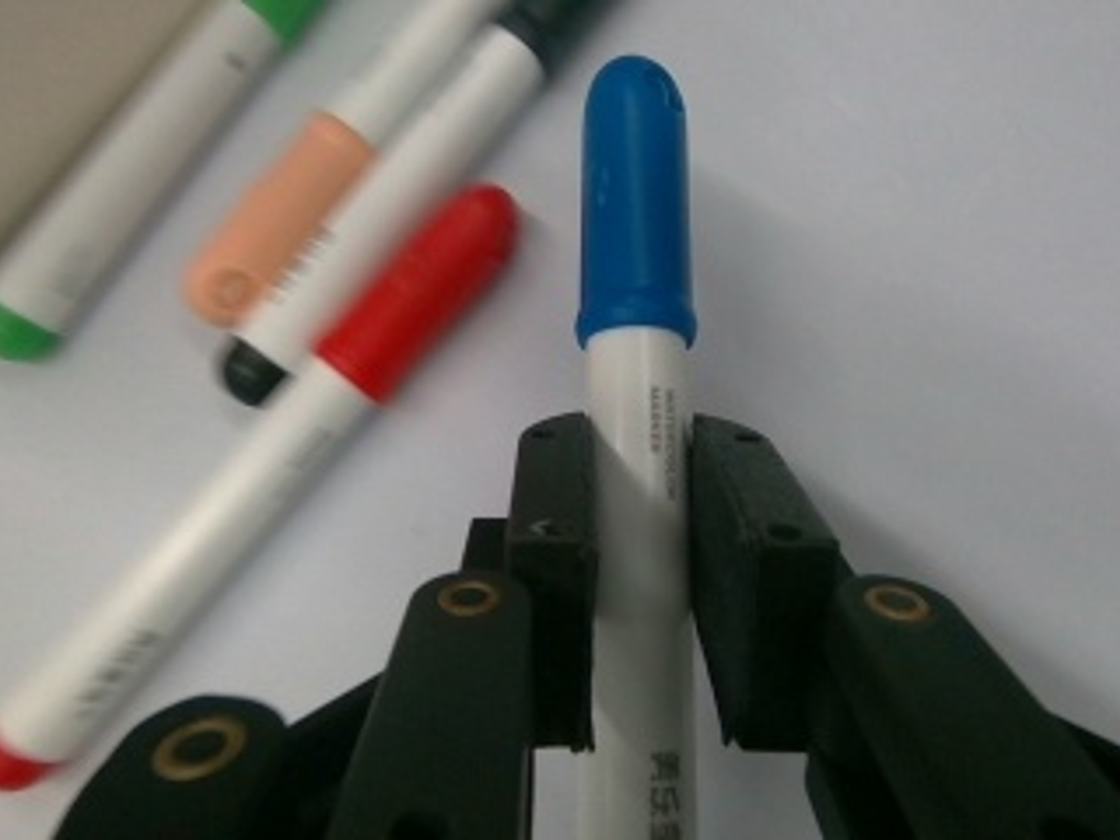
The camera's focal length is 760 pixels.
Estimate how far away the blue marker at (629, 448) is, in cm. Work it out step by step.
Actual size ≈ 1.1 cm
Edges: (596, 448), (687, 448)
Size in pixels = 687 - 596 = 91 px
Depth = focal length × actual size / size in pixels = 760 × 1.1 / 91 = 9.2 cm
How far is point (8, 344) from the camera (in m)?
0.152
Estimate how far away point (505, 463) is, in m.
0.145
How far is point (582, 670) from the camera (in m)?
0.075
